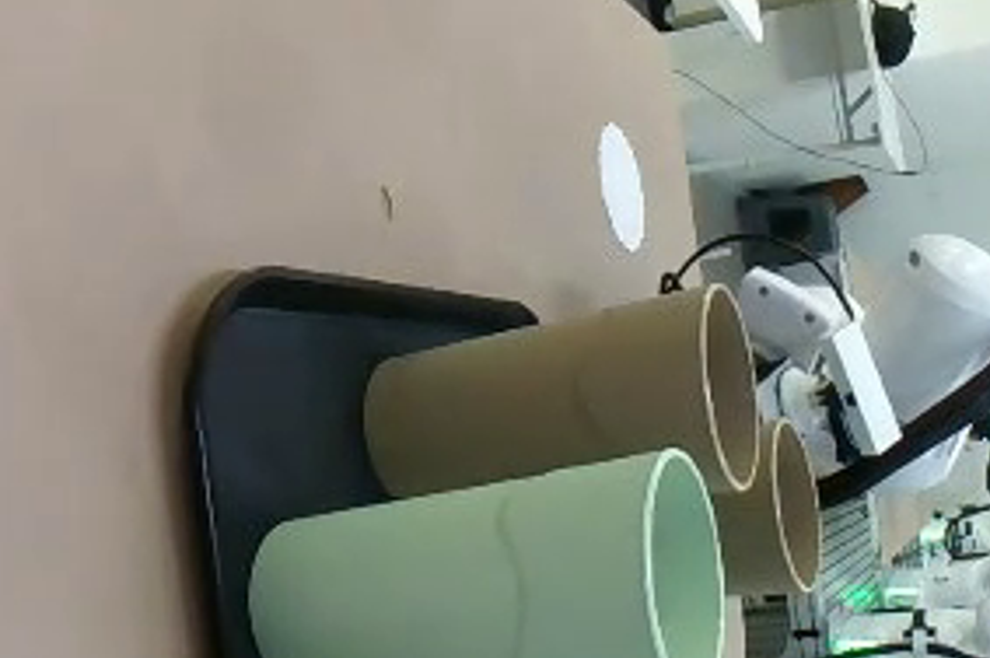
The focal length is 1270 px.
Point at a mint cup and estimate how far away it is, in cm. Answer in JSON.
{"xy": [564, 586], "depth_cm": 38.5}
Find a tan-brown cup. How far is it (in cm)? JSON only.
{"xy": [641, 376], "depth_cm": 48.0}
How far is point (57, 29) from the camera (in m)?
0.365
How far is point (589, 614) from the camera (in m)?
0.384
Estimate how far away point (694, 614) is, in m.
0.447
